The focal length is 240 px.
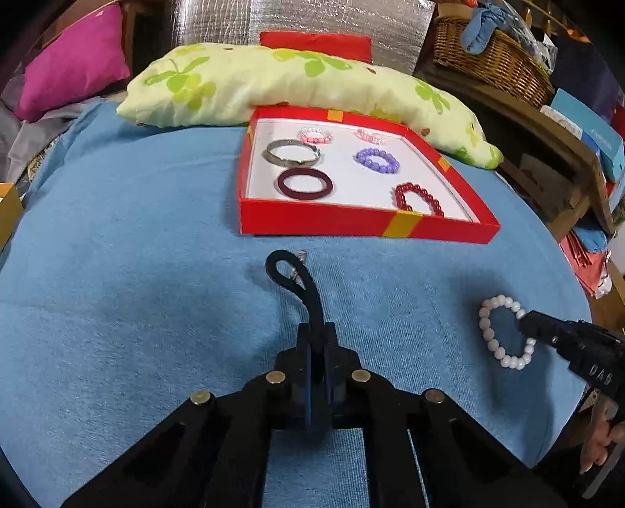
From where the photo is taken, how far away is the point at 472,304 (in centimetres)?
16.3

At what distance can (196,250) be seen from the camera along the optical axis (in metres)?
0.155

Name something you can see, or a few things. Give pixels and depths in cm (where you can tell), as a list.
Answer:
- blue cloth (136,312): 11.8 cm
- black cord (302,287)
- red tray (312,224): 17.0 cm

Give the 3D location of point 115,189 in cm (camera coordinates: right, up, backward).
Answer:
(-21.6, 8.6, -18.7)

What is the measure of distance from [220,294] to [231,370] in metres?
0.048

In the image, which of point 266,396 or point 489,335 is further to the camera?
point 489,335

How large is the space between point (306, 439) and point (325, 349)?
0.165ft

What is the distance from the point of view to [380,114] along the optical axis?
0.330m

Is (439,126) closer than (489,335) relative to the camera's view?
No

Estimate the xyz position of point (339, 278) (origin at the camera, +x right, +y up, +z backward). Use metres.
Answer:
(0.018, -0.007, -0.160)

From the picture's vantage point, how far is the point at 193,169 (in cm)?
22.1

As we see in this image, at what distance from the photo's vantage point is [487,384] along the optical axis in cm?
12.2

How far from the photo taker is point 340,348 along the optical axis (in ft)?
0.323

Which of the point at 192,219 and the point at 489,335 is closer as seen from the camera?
the point at 489,335

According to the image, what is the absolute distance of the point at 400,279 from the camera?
0.167 m

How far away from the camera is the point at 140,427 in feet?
0.261

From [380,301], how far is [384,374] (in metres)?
0.049

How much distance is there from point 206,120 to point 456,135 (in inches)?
17.70
